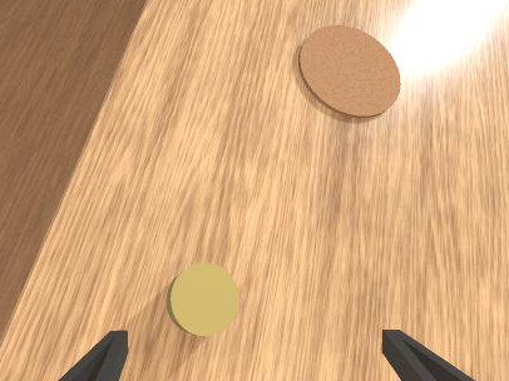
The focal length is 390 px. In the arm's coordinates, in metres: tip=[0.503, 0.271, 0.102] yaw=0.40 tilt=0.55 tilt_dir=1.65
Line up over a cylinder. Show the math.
Cylinder: at (202, 300)
Going straight down, the gripper lands at: (187, 329)
Offset right in the picture ≈ 0.007 m
Offset up in the picture ≈ 0.014 m
Picture right, in the arm's axes = (cos(yaw), sin(yaw)) = (cos(0.40), sin(0.40)) = (0.921, 0.389)
Picture up, in the arm's axes = (-sin(yaw), cos(yaw)) = (-0.389, 0.921)
Move = offset right × picture right + offset up × picture up = 0.007 × (0.921, 0.389) + 0.014 × (-0.389, 0.921) = (0.001, 0.016) m
Target = tip + move = (0.503, 0.271) + (0.001, 0.016) = (0.504, 0.287) m
Distance to move = √(0.001² + 0.016²) = 0.016 m
Lined up before the move (within 0.02 m)? 0.016 < 0.02, so yes
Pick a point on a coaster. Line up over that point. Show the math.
Coaster: at (349, 72)
Going straight down, the gripper lands at: (187, 329)
Offset right in the picture ≈ 0.130 m
Offset up in the picture ≈ 0.187 m
Picture right, in the arm's axes = (cos(yaw), sin(yaw)) = (cos(0.40), sin(0.40)) = (0.921, 0.389)
Picture up, in the arm's axes = (-sin(yaw), cos(yaw)) = (-0.389, 0.921)
Move = offset right × picture right + offset up × picture up = 0.130 × (0.921, 0.389) + 0.187 × (-0.389, 0.921) = (0.047, 0.223) m
Target = tip + move = (0.503, 0.271) + (0.047, 0.223) = (0.550, 0.494) m
Distance to move = √(0.047² + 0.223²) = 0.228 m
Lined up before the move (within 0.02 m)? 0.228 ≥ 0.02, so no
